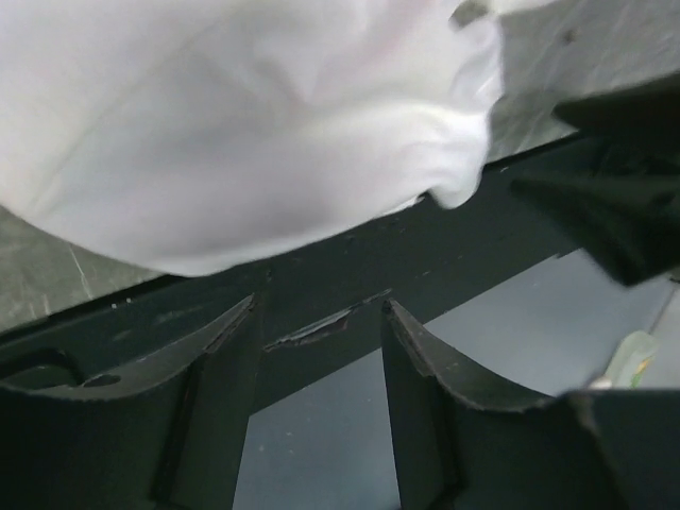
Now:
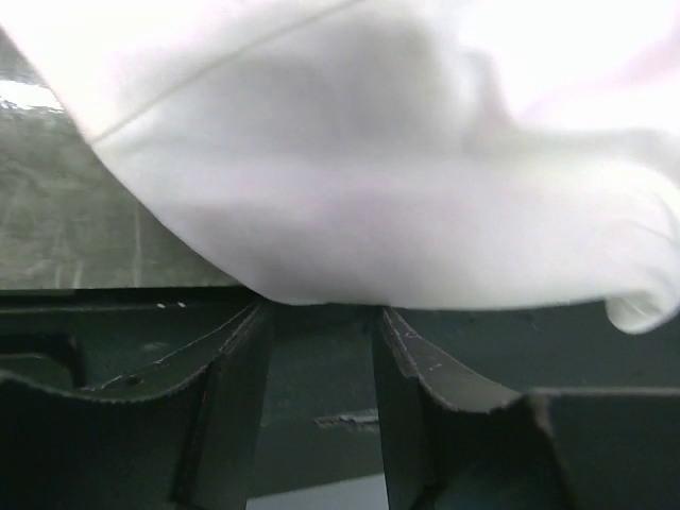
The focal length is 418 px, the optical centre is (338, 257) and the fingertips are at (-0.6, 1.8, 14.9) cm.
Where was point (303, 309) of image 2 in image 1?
[218, 276]
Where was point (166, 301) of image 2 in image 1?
[117, 301]
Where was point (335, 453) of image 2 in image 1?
[287, 367]
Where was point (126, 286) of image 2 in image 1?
[84, 301]
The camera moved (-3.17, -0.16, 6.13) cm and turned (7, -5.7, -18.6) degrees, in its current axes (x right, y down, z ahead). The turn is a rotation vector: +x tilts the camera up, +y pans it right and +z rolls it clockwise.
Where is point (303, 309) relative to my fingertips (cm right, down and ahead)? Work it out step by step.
Match in image 1: (218, 276)
Lens distortion: small
Without the rotation = (218, 276) rotated by (-7, 5.7, 18.6) degrees = (253, 294)
Parallax in x = 253 - 303 = -50 px
Pixels from centre = 253 - 338 = -85 px
Depth = (focal length · move right - pixels from centre · move ahead) / parallax = (418 · (-3.17) - (-85) · 6.13) / (-50) = (-1325.06 - (-521.05)) / (-50) = -804.01 / (-50) = 16.1 cm
Right of the camera = (x - centre x) · depth / focal length = (303 - 338) · 16.1 / 418 = -1.3 cm
Down from the camera = (y - centre y) · depth / focal length = (309 - 257) · 16.1 / 418 = 2.0 cm
Offset = (right, down, depth) - fingertips = (-1.3, 2.0, 16.1) - (-0.6, 1.8, 14.9) = (-0.7, 0.2, 1.2) cm
Between the fingers? maybe
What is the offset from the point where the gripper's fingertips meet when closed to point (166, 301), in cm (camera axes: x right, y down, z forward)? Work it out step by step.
Match in image 1: (117, 301)
Lens distortion: small
Without the rotation = (117, 301) rotated by (-7, 5.7, 18.6) degrees = (155, 285)
Parallax in y = 285 - 301 = -16 px
Pixels from centre = 285 - 257 = 28 px
Depth = (focal length · move down - pixels from centre · move ahead) / parallax = (418 · (-0.16) - 28 · 6.13) / (-16) = (-66.88 - 171.64) / (-16) = -238.52 / (-16) = 14.9 cm
Right of the camera = (x - centre x) · depth / focal length = (166 - 338) · 14.9 / 418 = -6.1 cm
Down from the camera = (y - centre y) · depth / focal length = (301 - 257) · 14.9 / 418 = 1.6 cm
Offset = (right, down, depth) - fingertips = (-6.1, 1.6, 14.9) - (-0.6, 1.8, 14.9) = (-5.5, -0.2, 0.0) cm
Between the fingers? no
